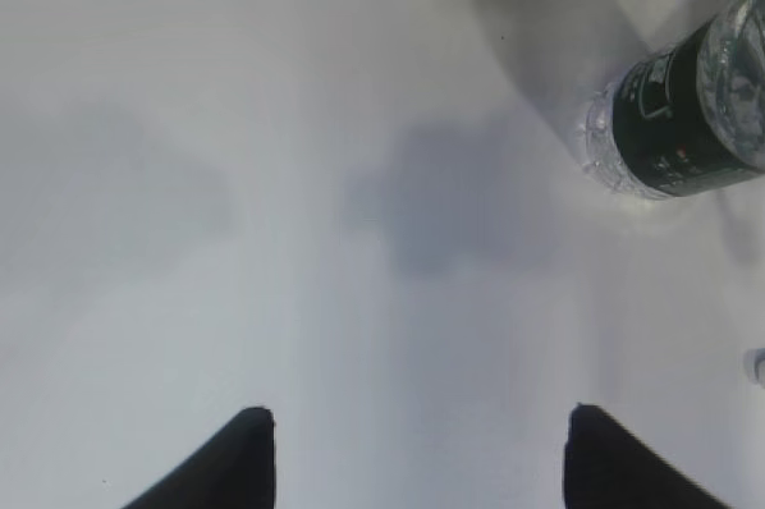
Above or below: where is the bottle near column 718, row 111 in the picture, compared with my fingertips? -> above
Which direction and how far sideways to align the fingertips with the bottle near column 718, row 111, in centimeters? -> right by 9.5 cm
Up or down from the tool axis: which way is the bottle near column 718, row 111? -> up
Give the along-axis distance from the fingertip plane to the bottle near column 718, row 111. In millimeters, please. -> 107 mm
